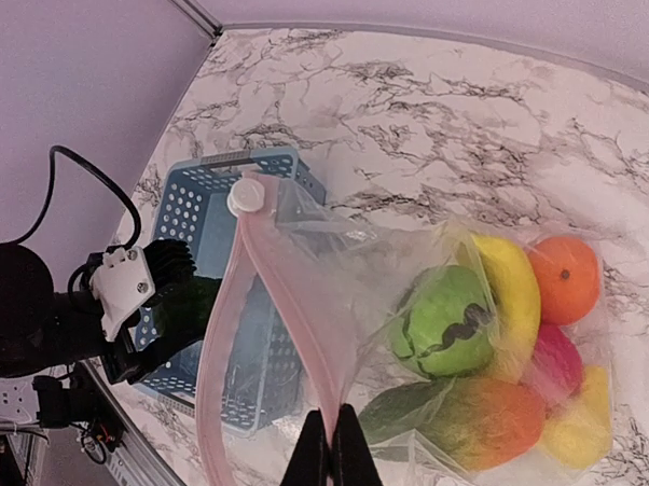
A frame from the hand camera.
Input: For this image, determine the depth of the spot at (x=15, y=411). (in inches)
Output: That's 16 in.
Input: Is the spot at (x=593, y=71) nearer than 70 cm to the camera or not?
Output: yes
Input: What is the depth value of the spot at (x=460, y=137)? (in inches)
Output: It's about 15 in away.
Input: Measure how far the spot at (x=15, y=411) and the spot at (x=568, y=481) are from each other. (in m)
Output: Just about 0.71 m.
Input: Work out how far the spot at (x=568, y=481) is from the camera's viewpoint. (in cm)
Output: It's about 24 cm away.
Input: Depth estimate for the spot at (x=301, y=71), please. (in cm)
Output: Estimated at 52 cm.
